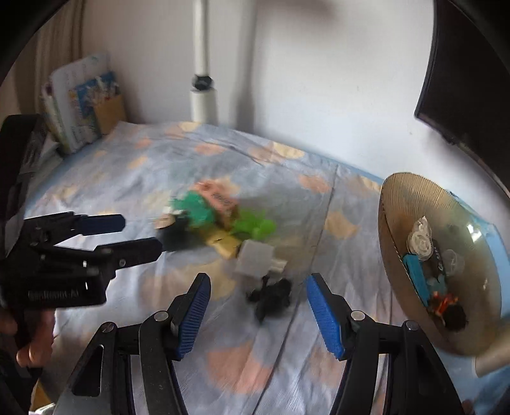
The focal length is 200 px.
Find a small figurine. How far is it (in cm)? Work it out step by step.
Location: (271, 298)
Endpoints: (256, 302), (291, 283)
Apparent size = sqrt((291 - 256)**2 + (302 - 283)**2) = 40 px
True size ~ 3.5 cm
Depth = focal length * true size / apparent size = 200 * 3.5 / 40 = 17.5 cm
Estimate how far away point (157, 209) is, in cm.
24.4
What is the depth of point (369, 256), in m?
0.211
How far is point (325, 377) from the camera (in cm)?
12.6
